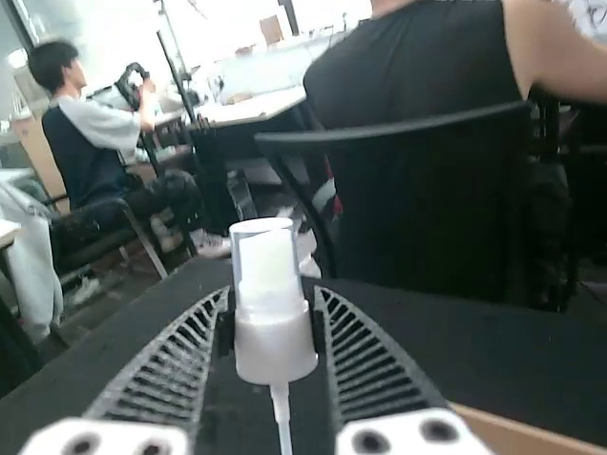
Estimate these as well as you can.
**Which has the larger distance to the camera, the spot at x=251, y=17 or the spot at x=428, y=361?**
The spot at x=251, y=17.

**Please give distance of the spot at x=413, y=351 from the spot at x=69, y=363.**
46.1 centimeters.

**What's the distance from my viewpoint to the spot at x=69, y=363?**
59.1 centimeters.

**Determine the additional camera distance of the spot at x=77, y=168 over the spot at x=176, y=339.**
178.9 centimeters.

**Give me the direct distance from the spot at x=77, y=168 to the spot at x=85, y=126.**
18.9 centimeters.

